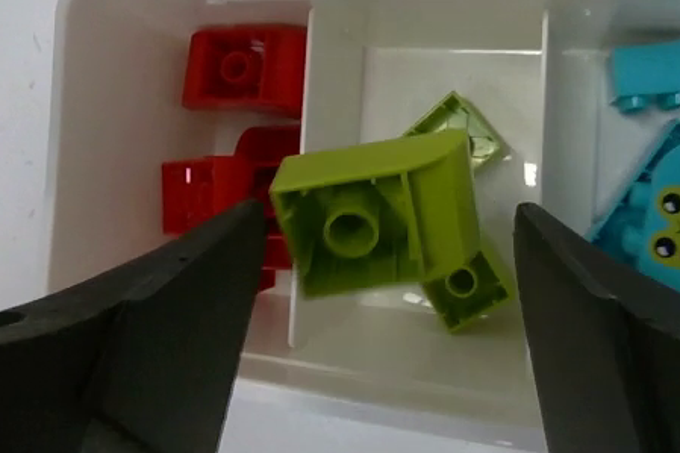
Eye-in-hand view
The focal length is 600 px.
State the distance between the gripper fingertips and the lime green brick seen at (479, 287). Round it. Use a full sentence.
Measured at the fingertips, my distance to the lime green brick seen at (479, 287) is 11 centimetres.
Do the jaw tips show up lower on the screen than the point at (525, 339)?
No.
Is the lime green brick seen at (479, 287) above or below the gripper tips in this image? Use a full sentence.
The lime green brick seen at (479, 287) appears below the gripper tips in the image.
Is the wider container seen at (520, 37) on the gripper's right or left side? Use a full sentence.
Compared with the jaws, the wider container seen at (520, 37) is off to the right.
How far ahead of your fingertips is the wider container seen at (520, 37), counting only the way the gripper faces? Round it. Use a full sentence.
Ignoring sideways offset, the wider container seen at (520, 37) is ahead of the fingertips along the gripper's axis by 11 centimetres.
